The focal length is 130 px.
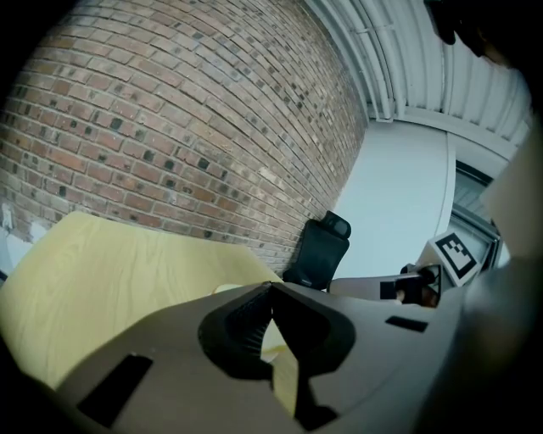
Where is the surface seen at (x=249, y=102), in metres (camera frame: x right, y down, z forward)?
(-0.102, -0.552, 0.476)

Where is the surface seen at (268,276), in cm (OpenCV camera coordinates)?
(-1.0, 19.2, 40.1)

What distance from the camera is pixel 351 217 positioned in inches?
50.60

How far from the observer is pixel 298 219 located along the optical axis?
105.7 centimetres

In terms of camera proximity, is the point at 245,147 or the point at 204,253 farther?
the point at 245,147

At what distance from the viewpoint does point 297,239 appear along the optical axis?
1.18 meters

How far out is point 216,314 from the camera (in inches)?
2.17

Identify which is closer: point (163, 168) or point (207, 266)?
point (207, 266)

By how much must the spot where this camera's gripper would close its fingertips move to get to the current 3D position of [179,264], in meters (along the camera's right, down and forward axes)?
(-0.225, 0.056, 0.145)

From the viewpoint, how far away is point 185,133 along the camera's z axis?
39.1cm

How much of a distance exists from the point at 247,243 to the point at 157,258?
59.8 centimetres

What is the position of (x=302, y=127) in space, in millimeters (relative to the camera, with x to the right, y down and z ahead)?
(200, -592, 714)

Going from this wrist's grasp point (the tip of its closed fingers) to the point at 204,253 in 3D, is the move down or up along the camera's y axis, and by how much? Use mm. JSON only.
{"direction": "down", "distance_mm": 51}

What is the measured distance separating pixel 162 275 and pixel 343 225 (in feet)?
4.34

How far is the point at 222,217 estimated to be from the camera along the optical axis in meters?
0.64

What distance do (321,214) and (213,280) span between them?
1237mm

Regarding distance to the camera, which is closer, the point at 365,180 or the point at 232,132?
the point at 232,132

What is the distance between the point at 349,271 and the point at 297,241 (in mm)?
660

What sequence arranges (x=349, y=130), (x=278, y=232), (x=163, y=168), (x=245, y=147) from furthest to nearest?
(x=349, y=130), (x=278, y=232), (x=245, y=147), (x=163, y=168)

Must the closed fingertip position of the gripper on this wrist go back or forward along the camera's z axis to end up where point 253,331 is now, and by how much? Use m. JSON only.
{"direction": "back", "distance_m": 0.033}

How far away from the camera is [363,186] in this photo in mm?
1268

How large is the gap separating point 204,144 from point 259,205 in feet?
1.42

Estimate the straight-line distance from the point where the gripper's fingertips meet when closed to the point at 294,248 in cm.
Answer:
115.1

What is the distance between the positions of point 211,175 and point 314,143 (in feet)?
2.45

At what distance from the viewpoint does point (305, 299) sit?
7.4 cm

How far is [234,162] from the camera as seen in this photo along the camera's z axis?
565 millimetres

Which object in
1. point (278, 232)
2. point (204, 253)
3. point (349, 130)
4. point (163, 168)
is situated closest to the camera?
point (204, 253)
